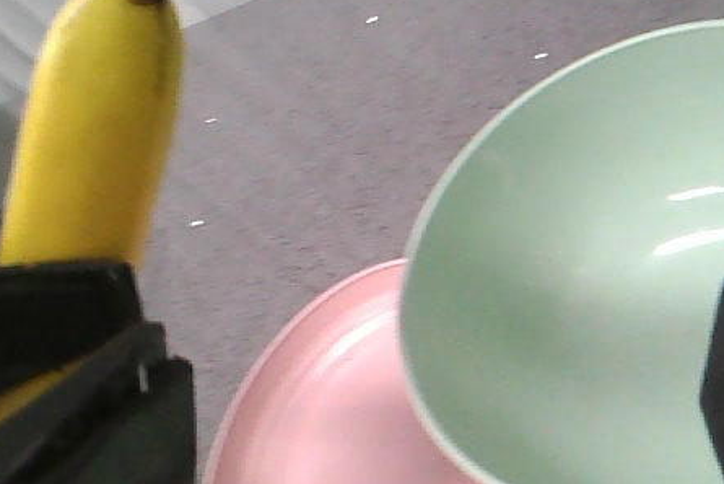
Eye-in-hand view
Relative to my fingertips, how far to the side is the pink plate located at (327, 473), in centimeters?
left: 5.5

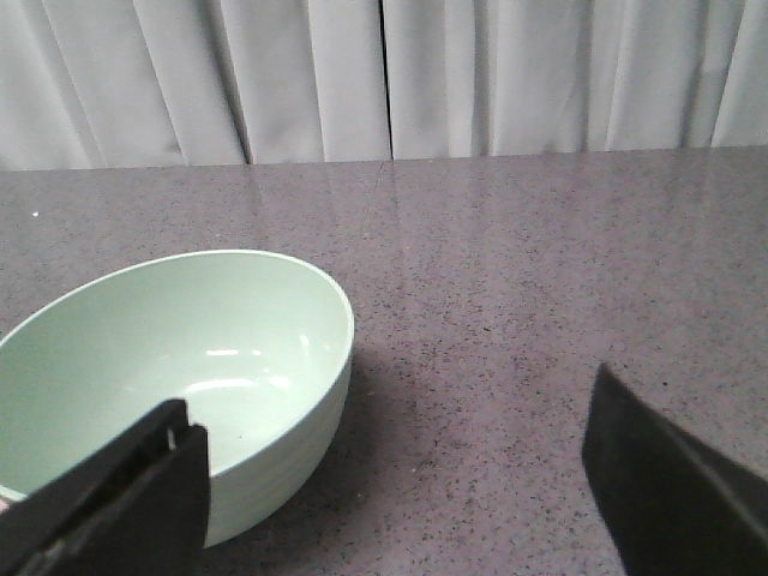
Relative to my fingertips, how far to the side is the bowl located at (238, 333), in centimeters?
left: 10.4

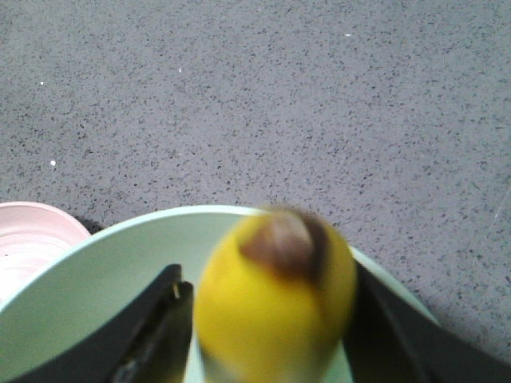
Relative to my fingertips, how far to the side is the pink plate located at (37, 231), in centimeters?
left: 15.5

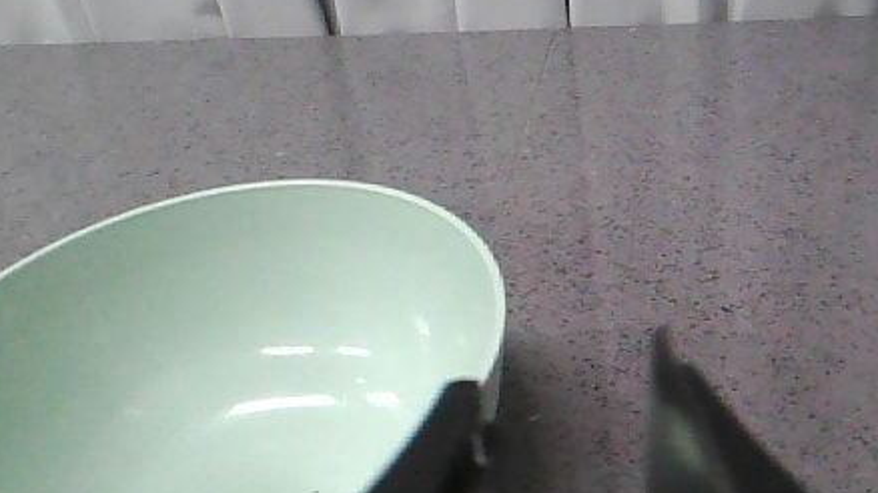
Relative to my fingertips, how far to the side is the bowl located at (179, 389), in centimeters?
left: 15.6

